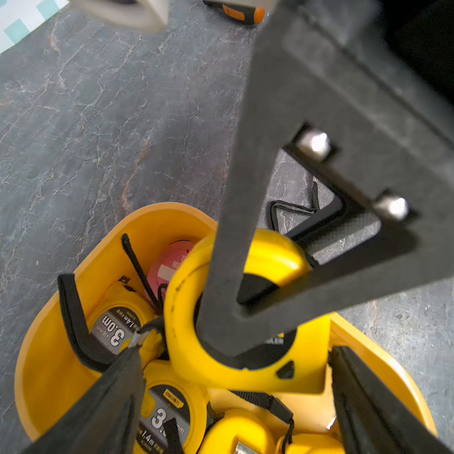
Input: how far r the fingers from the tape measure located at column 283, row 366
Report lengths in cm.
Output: 2.0
